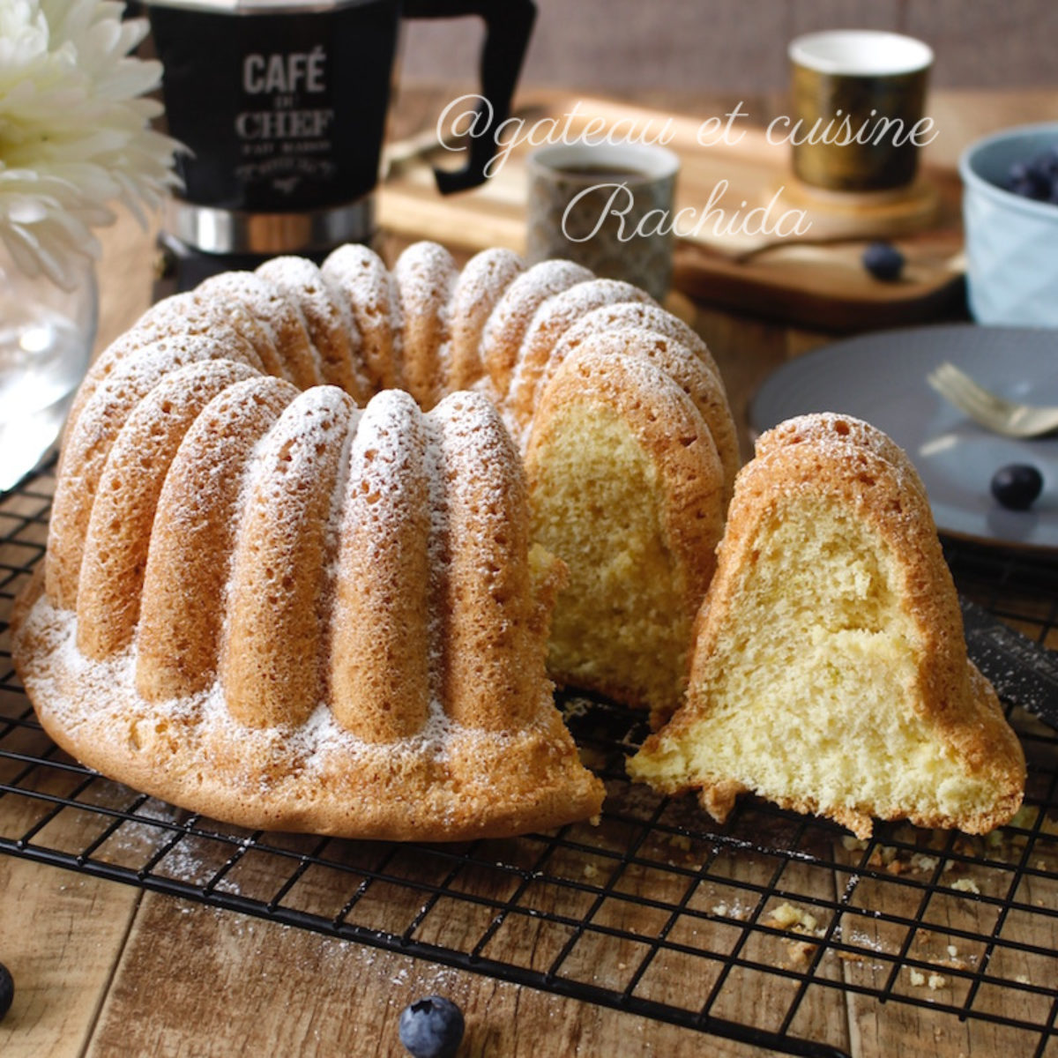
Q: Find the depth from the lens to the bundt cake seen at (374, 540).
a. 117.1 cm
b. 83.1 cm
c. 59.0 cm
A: c
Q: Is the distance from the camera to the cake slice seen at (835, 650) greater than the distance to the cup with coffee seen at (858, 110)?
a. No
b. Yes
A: a
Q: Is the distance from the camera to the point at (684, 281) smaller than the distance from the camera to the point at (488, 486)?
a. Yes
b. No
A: b
